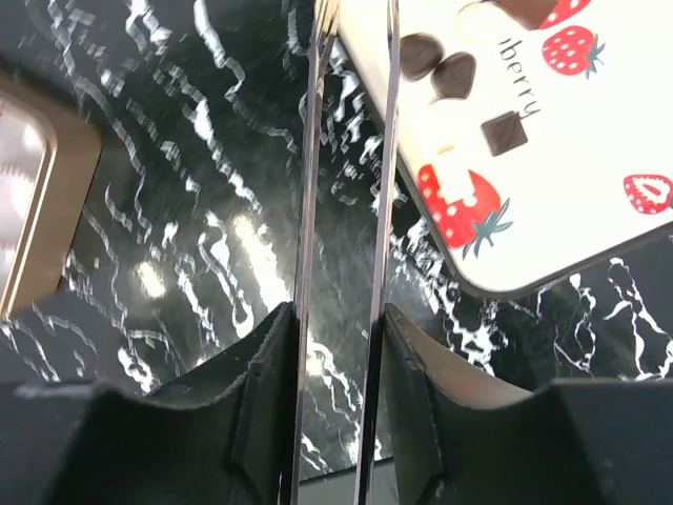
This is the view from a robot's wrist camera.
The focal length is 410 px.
<question>Let's figure out how wide the chocolate at (422, 53) is. Answer in a sentence.</question>
<answer>The chocolate at (422, 53) is roughly 30 mm across.</answer>
<question>i need the depth for the chocolate at (422, 53)
Answer in a sentence.</question>
<answer>The depth of the chocolate at (422, 53) is 290 mm.</answer>
